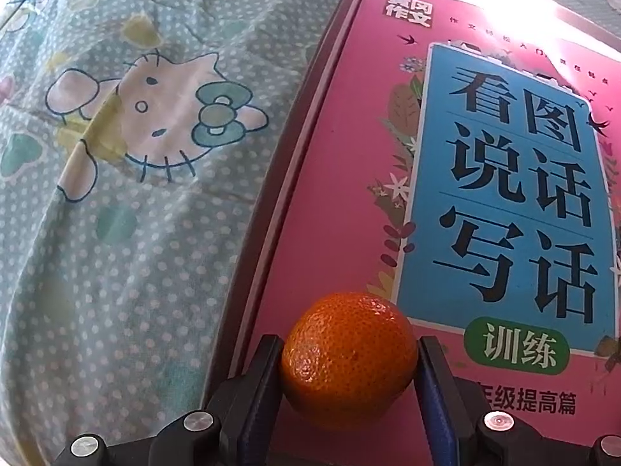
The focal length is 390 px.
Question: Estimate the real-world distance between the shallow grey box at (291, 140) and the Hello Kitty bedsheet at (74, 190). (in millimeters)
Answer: Approximately 97 mm

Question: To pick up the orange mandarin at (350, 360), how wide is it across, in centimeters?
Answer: Approximately 4 cm

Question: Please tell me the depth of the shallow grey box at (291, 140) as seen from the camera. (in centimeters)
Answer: Approximately 14 cm

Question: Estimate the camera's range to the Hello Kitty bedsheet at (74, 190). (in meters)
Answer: Approximately 0.14 m

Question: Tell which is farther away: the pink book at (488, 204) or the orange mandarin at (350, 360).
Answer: The pink book

